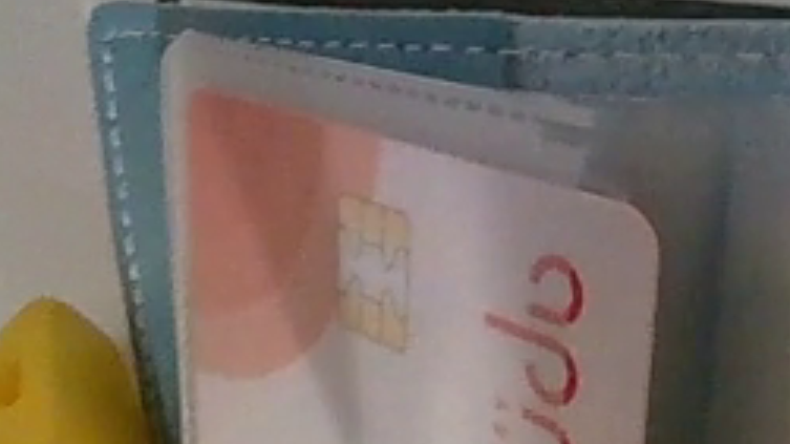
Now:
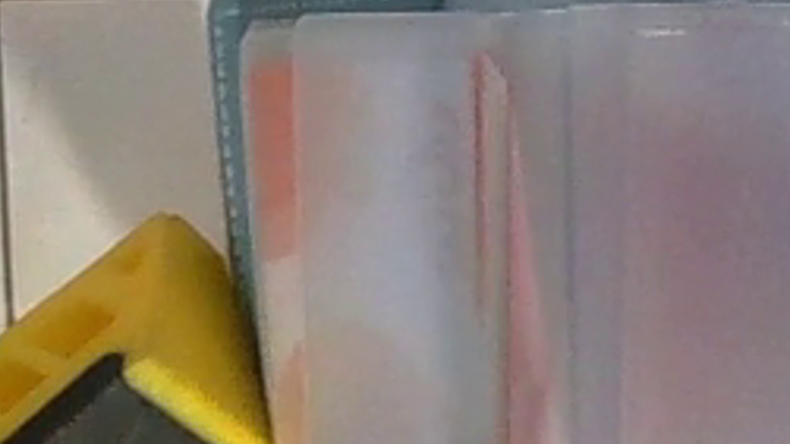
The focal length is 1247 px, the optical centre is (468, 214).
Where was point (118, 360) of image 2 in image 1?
out of view
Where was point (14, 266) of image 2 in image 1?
out of view
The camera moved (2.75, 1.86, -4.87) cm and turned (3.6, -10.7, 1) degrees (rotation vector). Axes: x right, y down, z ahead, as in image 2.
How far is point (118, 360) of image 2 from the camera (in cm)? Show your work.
Match in image 1: out of view, so can't triangulate
Estimated depth: about 15.7 cm
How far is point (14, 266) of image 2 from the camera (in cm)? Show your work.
Match in image 1: out of view, so can't triangulate
Estimated depth: about 26.8 cm
